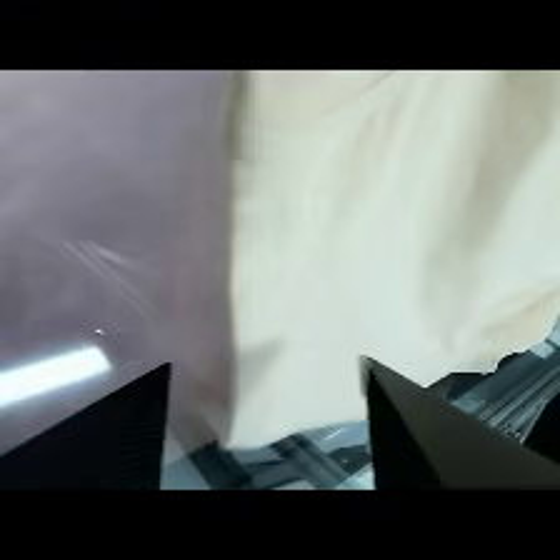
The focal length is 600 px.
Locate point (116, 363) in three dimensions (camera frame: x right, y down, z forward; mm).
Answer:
(-52, 27, 214)

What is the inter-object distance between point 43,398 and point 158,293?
5.2cm

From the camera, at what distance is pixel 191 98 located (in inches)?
7.06

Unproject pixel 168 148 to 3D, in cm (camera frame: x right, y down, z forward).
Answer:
(-2.8, -4.3, 18.4)

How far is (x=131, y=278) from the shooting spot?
0.664 ft

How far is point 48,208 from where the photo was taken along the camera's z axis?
0.169 m

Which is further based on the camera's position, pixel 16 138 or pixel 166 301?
pixel 166 301

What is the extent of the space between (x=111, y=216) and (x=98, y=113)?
34 mm

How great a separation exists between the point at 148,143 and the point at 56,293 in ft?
0.179

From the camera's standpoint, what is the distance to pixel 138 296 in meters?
0.207

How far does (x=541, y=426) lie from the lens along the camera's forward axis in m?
0.684

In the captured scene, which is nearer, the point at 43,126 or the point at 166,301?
the point at 43,126

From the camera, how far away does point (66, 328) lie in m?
0.195

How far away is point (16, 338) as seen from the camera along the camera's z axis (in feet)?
0.602

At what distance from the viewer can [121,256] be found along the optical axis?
0.642ft

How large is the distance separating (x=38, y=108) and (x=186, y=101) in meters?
0.045

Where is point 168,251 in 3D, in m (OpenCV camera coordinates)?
(-0.032, -0.013, 0.206)

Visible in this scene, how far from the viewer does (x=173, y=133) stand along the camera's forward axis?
183mm

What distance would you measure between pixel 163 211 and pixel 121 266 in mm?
23
